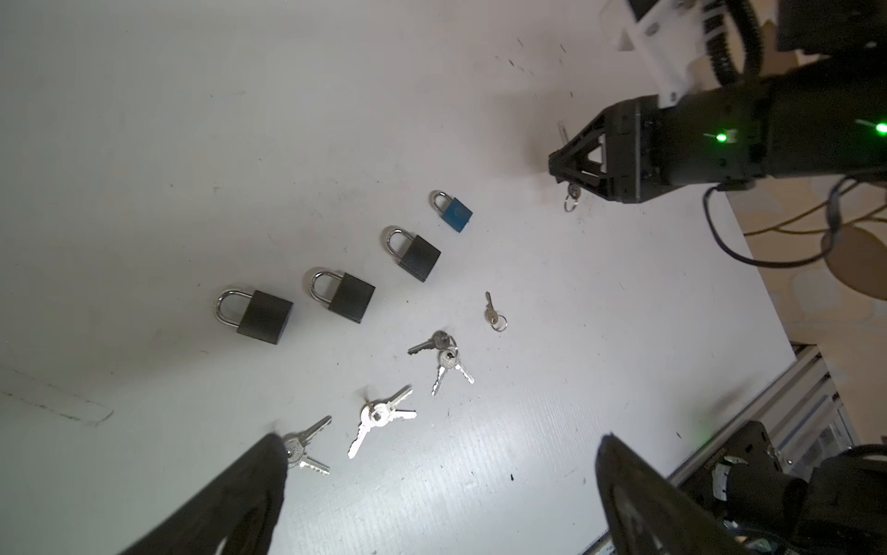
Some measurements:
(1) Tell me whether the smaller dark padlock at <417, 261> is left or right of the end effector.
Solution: Left.
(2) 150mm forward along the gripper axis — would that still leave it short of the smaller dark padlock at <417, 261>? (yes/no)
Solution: Yes.
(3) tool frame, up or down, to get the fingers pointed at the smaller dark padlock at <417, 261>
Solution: Down.
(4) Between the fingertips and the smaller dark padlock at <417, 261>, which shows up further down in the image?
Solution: The fingertips.
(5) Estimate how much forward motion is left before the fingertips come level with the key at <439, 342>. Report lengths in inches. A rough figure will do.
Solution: 7in.
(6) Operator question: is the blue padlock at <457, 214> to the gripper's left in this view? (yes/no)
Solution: No.
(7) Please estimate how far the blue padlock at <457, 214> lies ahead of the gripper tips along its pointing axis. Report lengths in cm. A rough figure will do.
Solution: 24cm.
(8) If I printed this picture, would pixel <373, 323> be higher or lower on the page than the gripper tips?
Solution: Higher.
